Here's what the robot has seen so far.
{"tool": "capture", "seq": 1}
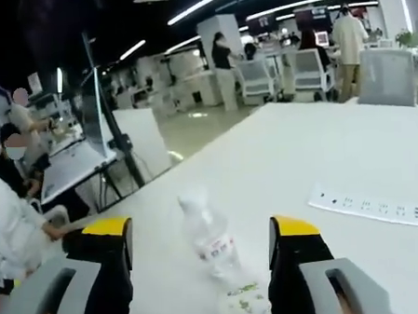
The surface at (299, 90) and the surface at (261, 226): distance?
approx. 2536 millimetres

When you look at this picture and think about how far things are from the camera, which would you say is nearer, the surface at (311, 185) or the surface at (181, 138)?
the surface at (311, 185)

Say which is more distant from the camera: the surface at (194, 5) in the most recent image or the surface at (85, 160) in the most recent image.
the surface at (194, 5) in the most recent image

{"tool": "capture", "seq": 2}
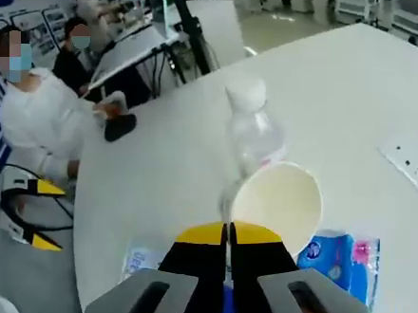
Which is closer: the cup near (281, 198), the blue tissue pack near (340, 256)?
the cup

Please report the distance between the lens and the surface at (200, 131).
approx. 400 millimetres

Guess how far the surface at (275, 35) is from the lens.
approx. 2394 millimetres

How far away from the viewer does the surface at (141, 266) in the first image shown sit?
approx. 337 millimetres

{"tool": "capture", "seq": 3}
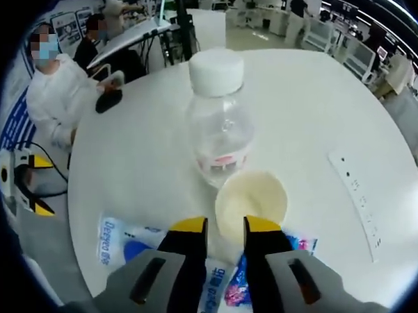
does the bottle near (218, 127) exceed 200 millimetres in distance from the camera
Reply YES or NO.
NO

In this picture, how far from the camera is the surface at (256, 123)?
approx. 264 millimetres

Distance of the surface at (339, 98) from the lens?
approx. 289 millimetres

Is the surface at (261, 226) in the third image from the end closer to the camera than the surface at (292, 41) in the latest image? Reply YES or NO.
YES

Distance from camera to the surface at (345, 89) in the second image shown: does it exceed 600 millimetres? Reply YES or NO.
NO

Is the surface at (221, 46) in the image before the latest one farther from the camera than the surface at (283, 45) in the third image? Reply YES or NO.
NO

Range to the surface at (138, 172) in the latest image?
approx. 238 millimetres

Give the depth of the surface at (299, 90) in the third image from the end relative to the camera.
approx. 2382 millimetres

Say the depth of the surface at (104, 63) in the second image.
approx. 522 millimetres

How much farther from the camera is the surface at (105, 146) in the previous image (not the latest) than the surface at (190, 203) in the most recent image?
263 millimetres

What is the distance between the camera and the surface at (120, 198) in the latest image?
approx. 218 millimetres

